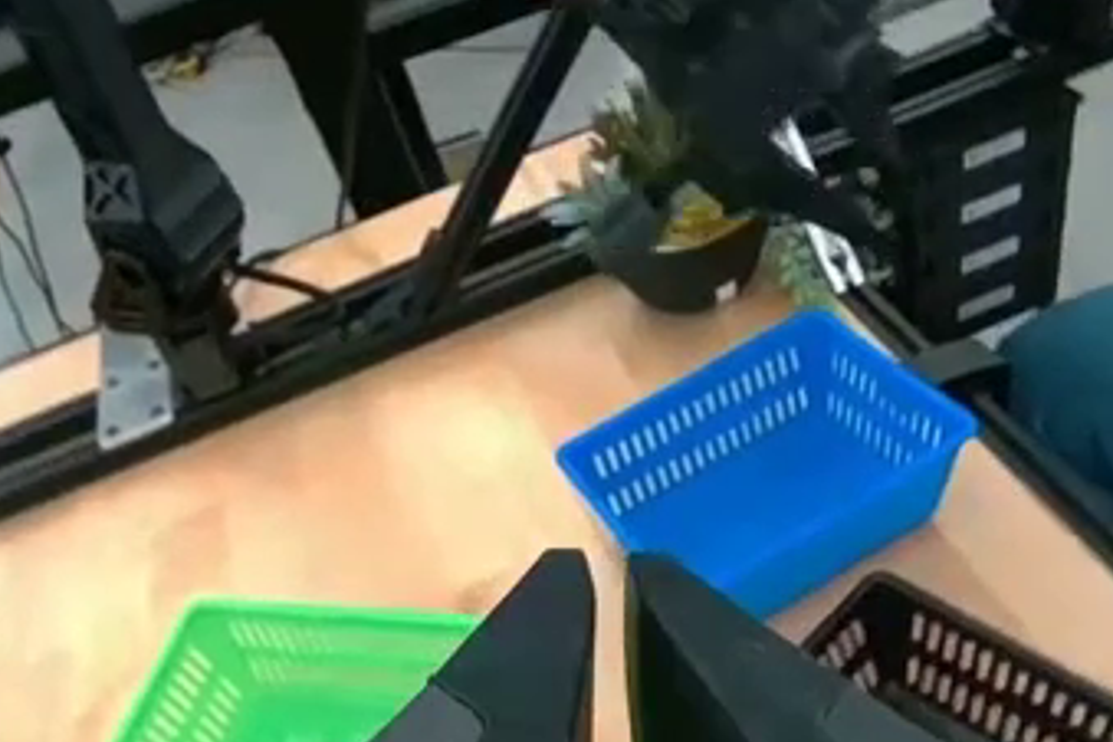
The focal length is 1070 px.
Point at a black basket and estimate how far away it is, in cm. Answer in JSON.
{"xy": [963, 681], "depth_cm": 39.5}
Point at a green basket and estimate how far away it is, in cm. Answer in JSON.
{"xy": [283, 681], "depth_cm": 50.1}
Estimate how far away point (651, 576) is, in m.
0.10
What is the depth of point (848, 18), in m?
0.36
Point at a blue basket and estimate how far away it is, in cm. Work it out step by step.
Position in the image: (766, 471)
Edges: (636, 549), (916, 378)
Apparent size = sqrt((916 - 636)^2 + (549 - 378)^2) = 328 px
Actual size ≈ 15.0 cm
Depth = focal length * actual size / apparent size = 1070 * 15.0 / 328 = 48.9 cm
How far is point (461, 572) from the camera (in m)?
0.54
